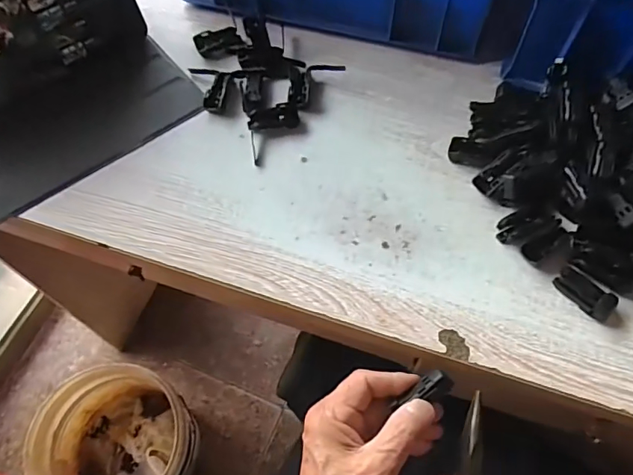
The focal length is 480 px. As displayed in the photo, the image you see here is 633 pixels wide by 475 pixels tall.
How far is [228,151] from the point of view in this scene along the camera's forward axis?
45.3 centimetres

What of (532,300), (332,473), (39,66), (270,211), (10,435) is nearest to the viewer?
(332,473)

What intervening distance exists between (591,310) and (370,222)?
0.608 ft

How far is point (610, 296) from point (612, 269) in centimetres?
2.3

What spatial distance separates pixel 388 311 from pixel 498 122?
0.694ft

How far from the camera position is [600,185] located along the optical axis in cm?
39.4

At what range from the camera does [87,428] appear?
968mm

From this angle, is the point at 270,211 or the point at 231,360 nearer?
the point at 270,211

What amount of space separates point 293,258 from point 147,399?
2.596ft

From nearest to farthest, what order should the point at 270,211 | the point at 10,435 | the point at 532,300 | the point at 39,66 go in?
the point at 532,300
the point at 270,211
the point at 39,66
the point at 10,435

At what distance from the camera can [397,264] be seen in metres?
0.398

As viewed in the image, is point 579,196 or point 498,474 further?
point 498,474

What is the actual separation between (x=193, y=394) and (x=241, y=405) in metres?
0.114

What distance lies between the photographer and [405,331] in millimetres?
370

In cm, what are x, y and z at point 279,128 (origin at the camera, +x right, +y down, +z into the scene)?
(-3.5, -10.3, 46.4)

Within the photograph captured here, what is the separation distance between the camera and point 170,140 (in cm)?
46.1

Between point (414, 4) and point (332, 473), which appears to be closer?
point (332, 473)

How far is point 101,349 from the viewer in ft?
3.771

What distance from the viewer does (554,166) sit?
1.342 feet

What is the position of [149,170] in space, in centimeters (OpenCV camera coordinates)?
(-15.3, -6.1, 44.6)

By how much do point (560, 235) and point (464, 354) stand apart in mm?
132

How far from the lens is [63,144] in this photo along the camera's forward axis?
1.641 ft

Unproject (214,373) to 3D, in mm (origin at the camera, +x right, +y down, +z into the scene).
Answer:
(-236, 317, 1104)
